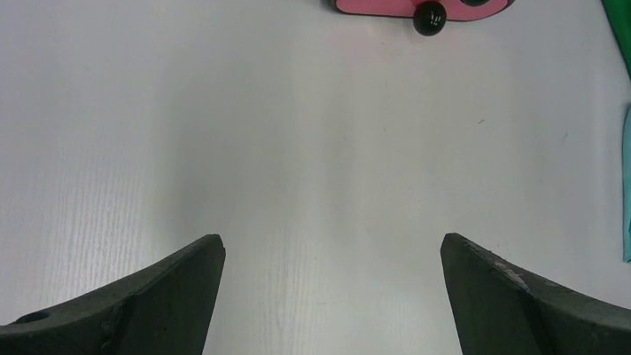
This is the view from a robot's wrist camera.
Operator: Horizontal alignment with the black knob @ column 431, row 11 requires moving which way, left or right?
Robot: right
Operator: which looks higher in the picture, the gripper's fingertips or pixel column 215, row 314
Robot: the gripper's fingertips
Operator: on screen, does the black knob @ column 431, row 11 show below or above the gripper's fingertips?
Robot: above
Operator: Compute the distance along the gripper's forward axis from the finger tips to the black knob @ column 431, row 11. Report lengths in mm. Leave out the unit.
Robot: 253
